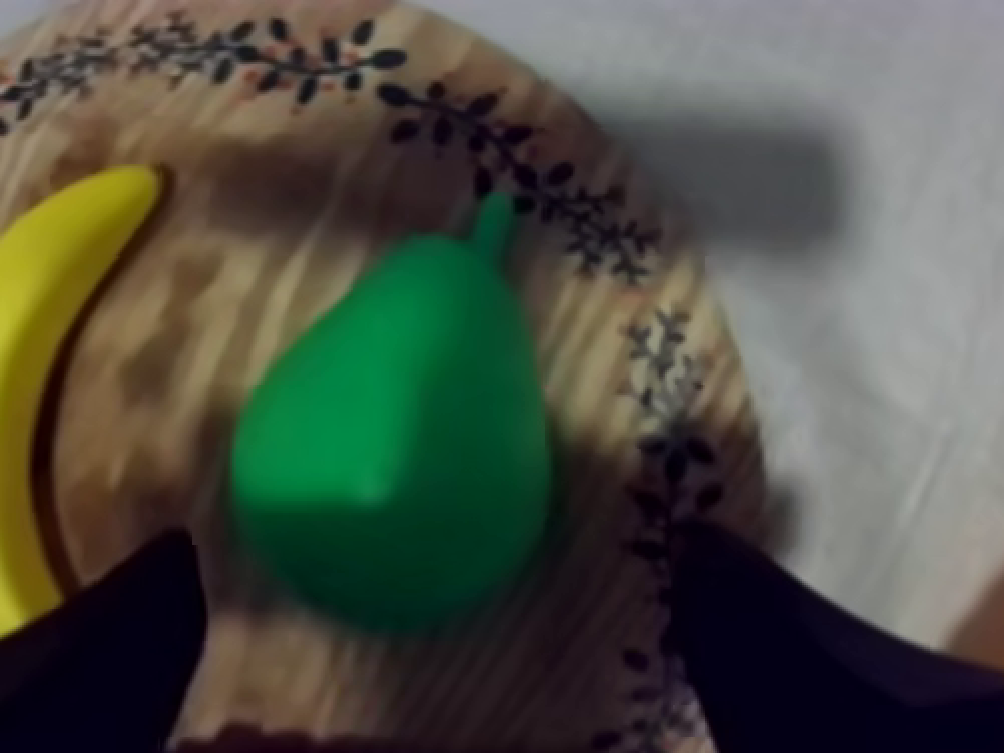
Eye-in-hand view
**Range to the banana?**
About 16.0 cm.

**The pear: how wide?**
About 6.1 cm.

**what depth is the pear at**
About 13.5 cm.

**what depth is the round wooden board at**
About 17.9 cm.

